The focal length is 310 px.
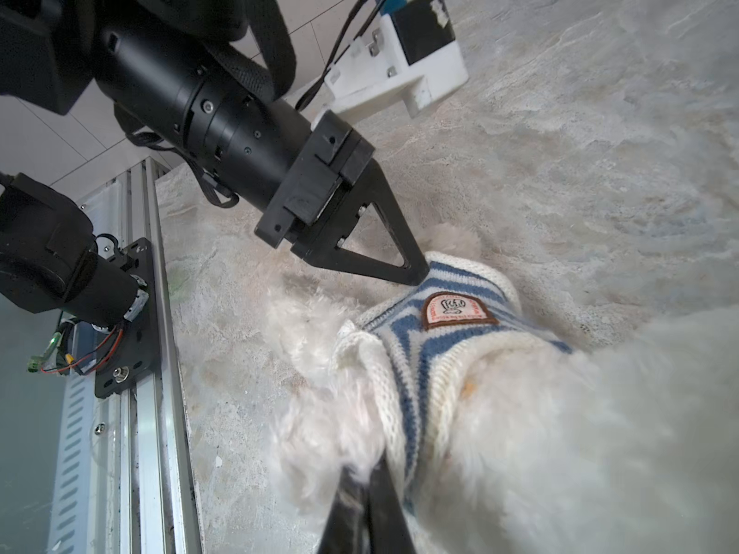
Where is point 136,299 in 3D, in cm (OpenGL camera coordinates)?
(-26.8, -2.5, -34.7)

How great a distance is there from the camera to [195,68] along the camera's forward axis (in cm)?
15.2

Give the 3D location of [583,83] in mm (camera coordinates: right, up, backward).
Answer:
(228, 193, -357)

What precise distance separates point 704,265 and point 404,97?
9.42 inches

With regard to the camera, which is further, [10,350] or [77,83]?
[10,350]

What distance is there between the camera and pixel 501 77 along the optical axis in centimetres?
40.0

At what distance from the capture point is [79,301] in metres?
0.297

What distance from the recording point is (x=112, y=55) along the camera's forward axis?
147 millimetres

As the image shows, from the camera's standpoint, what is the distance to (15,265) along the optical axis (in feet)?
0.784

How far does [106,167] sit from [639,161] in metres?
0.745

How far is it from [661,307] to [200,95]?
12.29 inches

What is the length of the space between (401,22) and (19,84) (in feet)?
0.574

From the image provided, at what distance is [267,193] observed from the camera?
0.173 metres

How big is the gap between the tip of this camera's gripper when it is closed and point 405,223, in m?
0.141

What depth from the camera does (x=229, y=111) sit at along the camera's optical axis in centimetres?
15.8

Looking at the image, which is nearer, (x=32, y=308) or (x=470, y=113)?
(x=32, y=308)

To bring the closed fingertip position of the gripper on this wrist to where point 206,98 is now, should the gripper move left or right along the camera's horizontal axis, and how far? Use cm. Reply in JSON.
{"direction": "left", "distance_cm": 7.5}

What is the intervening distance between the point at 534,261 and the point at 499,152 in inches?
5.15

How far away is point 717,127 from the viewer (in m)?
0.288

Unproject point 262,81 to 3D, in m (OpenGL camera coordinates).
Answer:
(-0.054, 0.090, -0.159)

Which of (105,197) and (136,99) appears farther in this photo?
(105,197)

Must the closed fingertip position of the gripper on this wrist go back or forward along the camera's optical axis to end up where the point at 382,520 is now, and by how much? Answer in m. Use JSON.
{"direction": "back", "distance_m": 0.026}

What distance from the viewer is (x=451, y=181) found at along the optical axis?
336mm

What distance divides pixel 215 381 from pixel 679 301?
376 mm

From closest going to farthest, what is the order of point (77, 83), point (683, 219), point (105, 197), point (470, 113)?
point (77, 83) → point (683, 219) → point (470, 113) → point (105, 197)

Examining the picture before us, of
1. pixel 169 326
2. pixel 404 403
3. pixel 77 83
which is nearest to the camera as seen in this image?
pixel 404 403

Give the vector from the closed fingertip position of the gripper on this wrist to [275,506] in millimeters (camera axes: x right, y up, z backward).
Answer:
(-66, -104, -130)
